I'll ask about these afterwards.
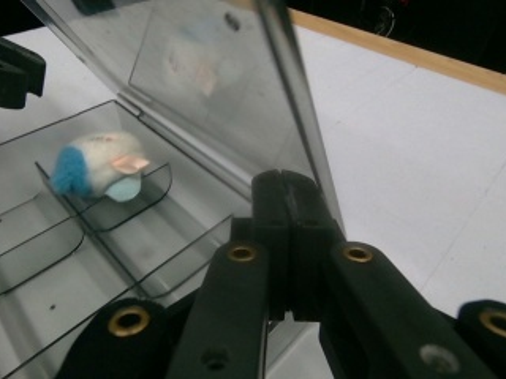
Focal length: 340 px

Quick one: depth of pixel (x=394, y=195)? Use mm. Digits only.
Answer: 232
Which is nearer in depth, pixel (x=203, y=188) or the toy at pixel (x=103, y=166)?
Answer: toy at pixel (x=103, y=166)
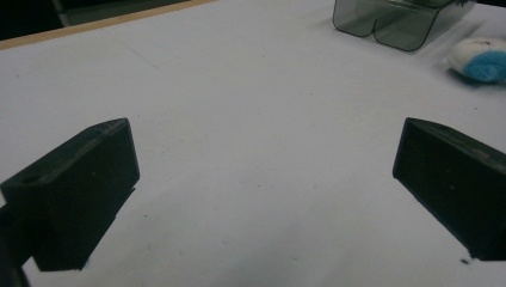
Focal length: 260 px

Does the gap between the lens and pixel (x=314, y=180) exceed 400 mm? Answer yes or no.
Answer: No.
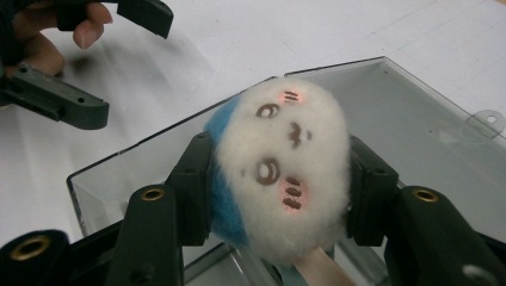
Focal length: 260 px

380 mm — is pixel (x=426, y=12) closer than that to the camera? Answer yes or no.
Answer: Yes.
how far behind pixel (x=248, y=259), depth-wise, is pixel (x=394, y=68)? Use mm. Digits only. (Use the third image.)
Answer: 83
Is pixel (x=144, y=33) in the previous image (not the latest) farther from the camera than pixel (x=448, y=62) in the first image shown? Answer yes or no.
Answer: No.
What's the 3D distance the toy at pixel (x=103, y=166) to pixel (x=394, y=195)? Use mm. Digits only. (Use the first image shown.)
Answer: 183
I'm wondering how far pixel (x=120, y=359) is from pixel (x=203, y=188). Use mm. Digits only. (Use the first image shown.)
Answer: 187
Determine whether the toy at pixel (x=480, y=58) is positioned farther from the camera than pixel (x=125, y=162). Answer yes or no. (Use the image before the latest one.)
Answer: Yes.
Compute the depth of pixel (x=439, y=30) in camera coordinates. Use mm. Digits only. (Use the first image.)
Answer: 1490
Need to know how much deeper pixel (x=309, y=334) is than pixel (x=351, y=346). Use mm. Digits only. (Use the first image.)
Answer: 101
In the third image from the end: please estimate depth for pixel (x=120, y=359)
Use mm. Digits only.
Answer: 47
